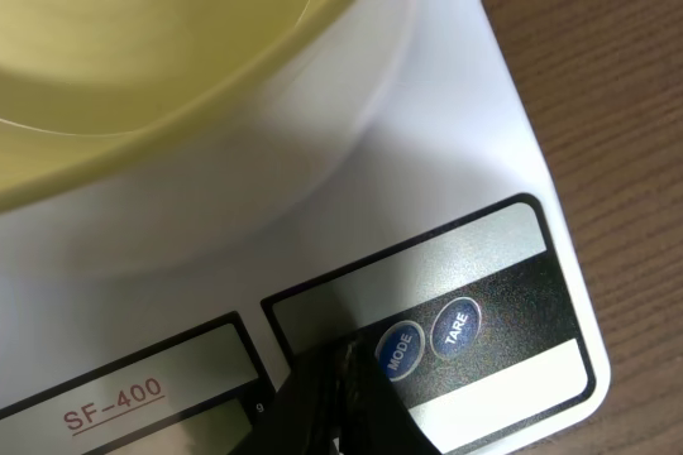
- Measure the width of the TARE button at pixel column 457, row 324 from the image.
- 1.0 cm
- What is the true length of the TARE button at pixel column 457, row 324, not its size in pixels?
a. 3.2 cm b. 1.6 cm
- b.
